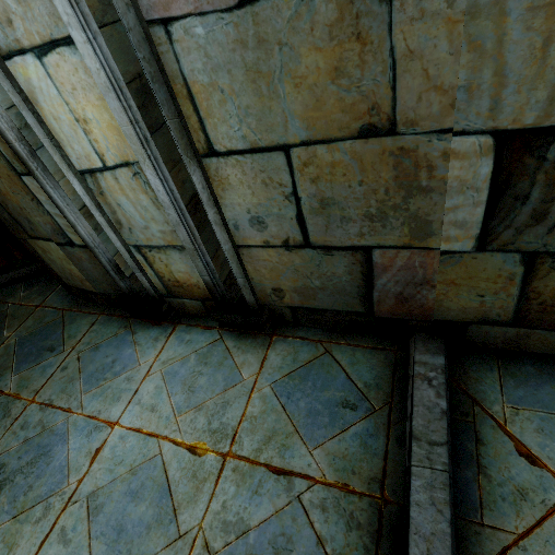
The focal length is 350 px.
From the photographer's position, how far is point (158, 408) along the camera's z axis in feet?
8.43

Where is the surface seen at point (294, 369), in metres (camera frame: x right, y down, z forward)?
(0.12, 0.67, 2.53)

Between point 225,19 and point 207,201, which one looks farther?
point 207,201

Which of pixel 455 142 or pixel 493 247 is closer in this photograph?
pixel 455 142

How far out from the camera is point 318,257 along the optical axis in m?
2.20

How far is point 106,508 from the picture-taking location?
7.03 feet

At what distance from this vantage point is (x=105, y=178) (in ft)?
7.43

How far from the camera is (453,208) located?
1693mm

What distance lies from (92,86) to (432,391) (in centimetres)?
250

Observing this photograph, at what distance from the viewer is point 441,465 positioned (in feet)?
5.76

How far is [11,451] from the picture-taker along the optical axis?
260 cm

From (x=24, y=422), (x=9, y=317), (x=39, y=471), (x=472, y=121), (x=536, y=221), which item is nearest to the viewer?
(x=472, y=121)

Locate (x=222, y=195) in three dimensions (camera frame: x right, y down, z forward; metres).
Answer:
(-0.33, -0.49, 2.07)

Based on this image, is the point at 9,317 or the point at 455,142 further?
the point at 9,317

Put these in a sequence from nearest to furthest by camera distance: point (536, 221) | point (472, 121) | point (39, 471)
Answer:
point (472, 121) < point (536, 221) < point (39, 471)

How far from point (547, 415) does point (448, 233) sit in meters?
1.19

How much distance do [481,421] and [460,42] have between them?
1.90 meters

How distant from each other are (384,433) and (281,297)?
3.66 feet

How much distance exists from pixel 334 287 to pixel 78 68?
188 cm

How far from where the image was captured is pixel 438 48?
1.28 m

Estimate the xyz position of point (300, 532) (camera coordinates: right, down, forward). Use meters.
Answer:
(0.12, 1.34, 1.83)

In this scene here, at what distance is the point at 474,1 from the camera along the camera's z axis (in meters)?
1.16

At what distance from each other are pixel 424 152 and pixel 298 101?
0.60 m
